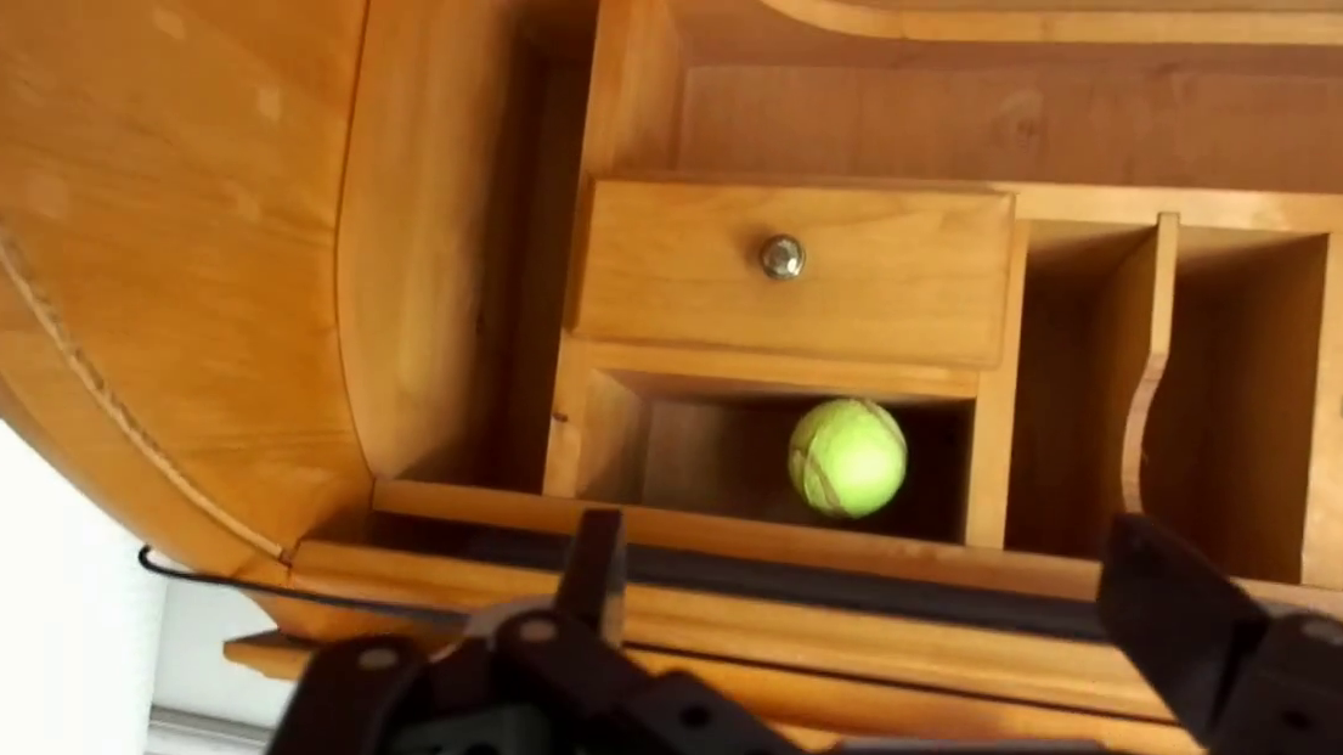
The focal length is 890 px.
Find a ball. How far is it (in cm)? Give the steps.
Location: (848, 457)
Endpoints: (787, 451), (906, 466)
Apparent size = √((906 - 787)² + (466 - 451)²) = 120 px
Physical size ≈ 6.2 cm
Depth = focal length · physical size / apparent size = 890 · 6.2 / 120 = 46.0 cm
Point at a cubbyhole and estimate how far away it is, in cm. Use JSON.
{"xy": [699, 457], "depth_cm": 58.3}
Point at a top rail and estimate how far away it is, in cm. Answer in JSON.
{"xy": [784, 544], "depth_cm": 44.2}
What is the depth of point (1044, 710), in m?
0.376
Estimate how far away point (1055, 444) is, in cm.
54.4
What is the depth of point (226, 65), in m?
0.349
